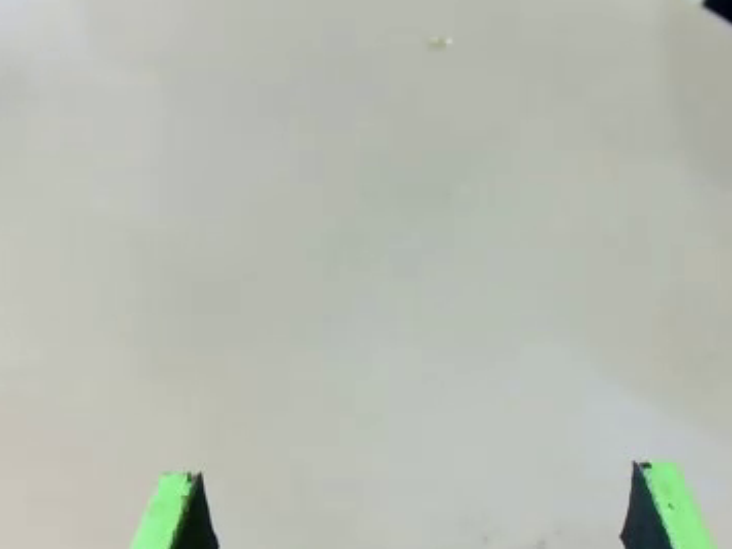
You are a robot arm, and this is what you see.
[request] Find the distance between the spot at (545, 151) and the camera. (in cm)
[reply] 41.4 cm
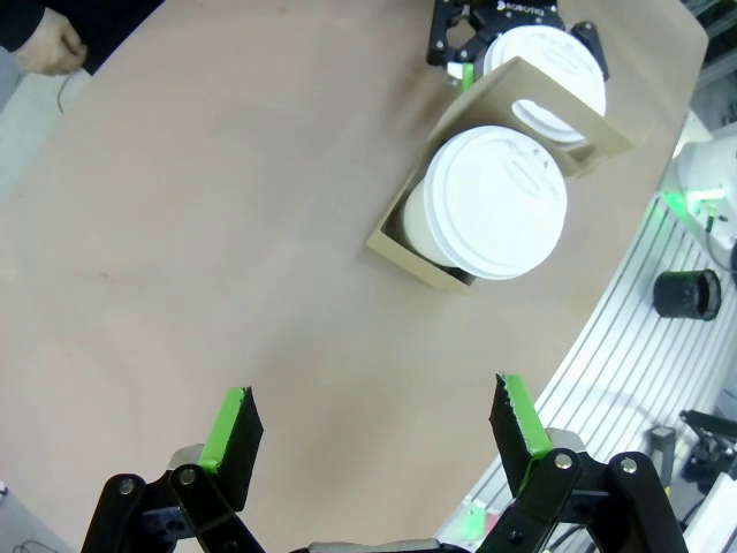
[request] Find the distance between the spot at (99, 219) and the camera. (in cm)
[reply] 35.6 cm
